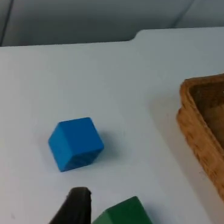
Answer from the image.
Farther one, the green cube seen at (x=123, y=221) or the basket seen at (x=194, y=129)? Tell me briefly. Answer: The basket is deeper.
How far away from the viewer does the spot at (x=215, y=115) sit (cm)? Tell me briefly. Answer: Depth: 69.5 cm.
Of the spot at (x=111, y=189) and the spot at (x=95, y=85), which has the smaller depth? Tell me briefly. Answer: That's the spot at (x=111, y=189).
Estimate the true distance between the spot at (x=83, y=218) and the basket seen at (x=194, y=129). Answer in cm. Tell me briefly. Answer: 52.6 cm
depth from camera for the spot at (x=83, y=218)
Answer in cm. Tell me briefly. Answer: The spot at (x=83, y=218) sits about 8.9 cm away.
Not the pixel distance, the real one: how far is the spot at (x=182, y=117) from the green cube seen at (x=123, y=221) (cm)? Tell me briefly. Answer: My estimate is 24.5 cm.
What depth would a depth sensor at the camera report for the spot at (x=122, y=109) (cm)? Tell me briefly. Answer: The camera is 62.2 cm from the spot at (x=122, y=109).
